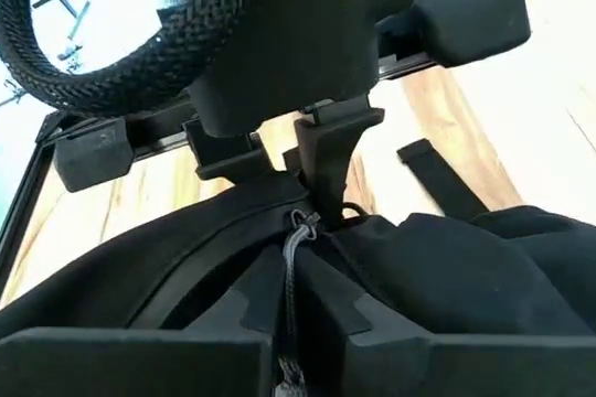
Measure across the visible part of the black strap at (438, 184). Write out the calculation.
Actual size ~ 2.7 cm
Edges: (429, 192), (454, 171)
Apparent size = sqrt((454 - 429)**2 + (192 - 171)**2) = 33 px
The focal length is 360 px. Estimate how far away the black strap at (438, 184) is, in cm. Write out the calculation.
Depth = focal length * actual size / apparent size = 360 * 2.7 / 33 = 29.5 cm
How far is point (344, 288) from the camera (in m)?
0.07
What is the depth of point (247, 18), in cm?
7.8
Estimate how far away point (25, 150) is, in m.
2.23
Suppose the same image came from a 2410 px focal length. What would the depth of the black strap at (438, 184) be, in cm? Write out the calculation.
Depth = focal length * actual size / apparent size = 2410 * 2.7 / 33 = 197.2 cm
